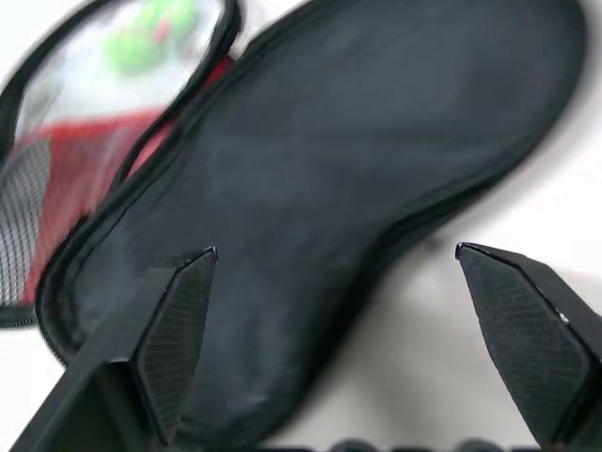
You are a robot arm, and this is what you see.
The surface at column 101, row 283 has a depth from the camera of 16.9 centimeters.
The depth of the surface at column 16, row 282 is 18.3 centimeters.
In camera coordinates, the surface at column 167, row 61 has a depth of 23.3 centimeters.
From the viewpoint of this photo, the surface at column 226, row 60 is 21.6 centimeters away.
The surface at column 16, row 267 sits 18.7 centimeters from the camera.
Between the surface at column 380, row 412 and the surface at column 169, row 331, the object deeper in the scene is the surface at column 380, row 412.
